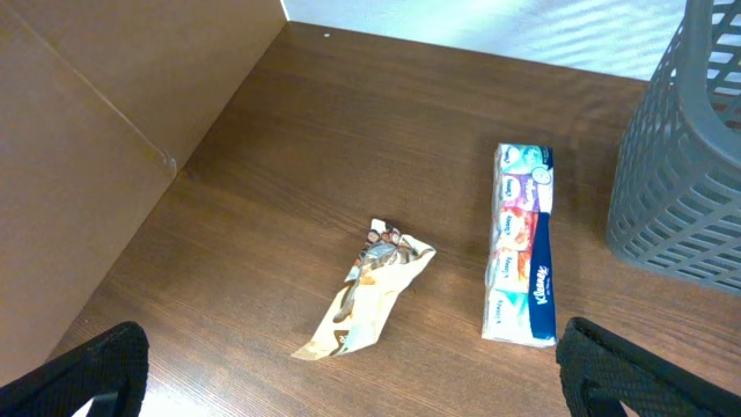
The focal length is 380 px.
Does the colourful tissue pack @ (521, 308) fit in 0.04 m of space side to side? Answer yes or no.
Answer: no
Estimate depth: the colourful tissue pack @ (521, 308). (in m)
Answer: Roughly 0.43 m.
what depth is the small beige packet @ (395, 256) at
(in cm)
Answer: Looks like 48 cm.
